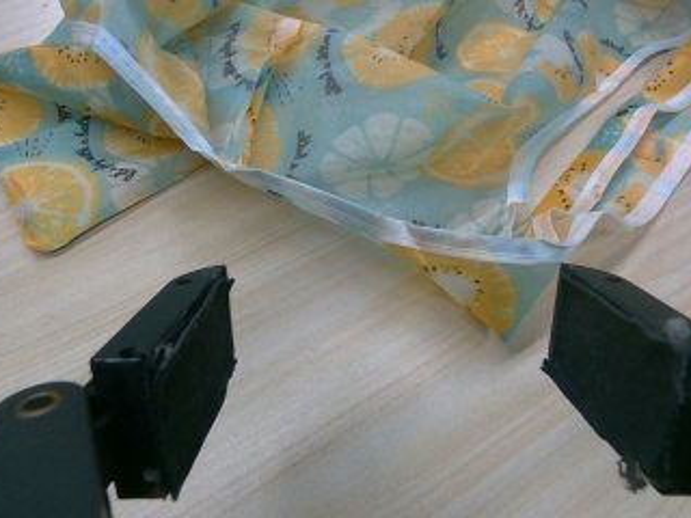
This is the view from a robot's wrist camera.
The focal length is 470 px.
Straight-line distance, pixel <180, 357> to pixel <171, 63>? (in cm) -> 13.0 cm
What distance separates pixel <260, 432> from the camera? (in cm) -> 13.9 cm
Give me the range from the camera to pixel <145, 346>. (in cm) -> 6.7 cm
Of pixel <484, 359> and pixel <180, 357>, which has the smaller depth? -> Pixel <180, 357>
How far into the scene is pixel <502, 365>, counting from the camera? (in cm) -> 14.9 cm
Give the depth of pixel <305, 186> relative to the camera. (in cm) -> 15.8 cm
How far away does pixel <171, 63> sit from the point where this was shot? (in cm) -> 16.6 cm
